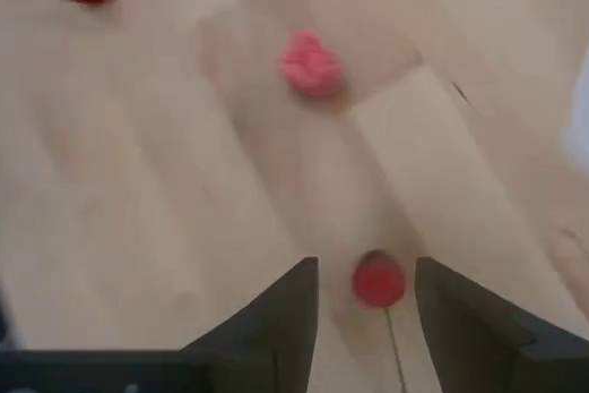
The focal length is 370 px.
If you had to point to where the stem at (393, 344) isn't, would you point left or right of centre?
Left.
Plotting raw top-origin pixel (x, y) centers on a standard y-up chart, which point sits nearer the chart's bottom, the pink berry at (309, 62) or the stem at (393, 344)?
The pink berry.
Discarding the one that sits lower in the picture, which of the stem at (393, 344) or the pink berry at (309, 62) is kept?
The pink berry.
